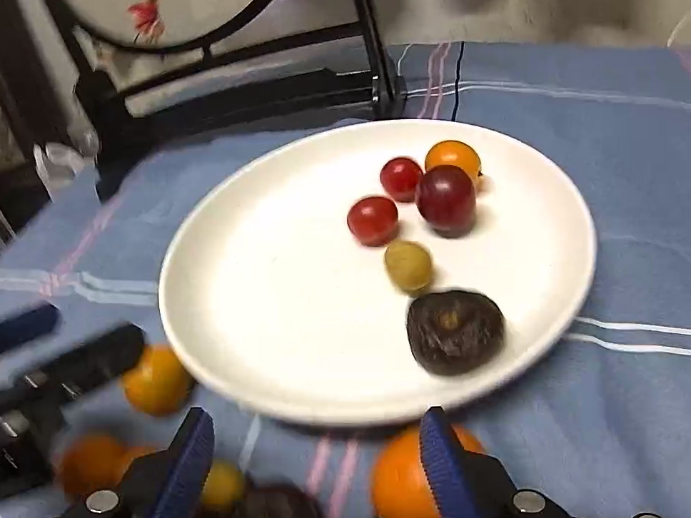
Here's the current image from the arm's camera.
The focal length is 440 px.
Set the gripper width for the red cherry tomato at (372, 219): how wide is it?
The red cherry tomato at (372, 219): about 30mm.
how far away is the red cherry tomato at (372, 219) from the camera in this shot
I'd say 254mm.
Depth estimate for the blue cloth at (678, 352), please.
Roughly 162mm.
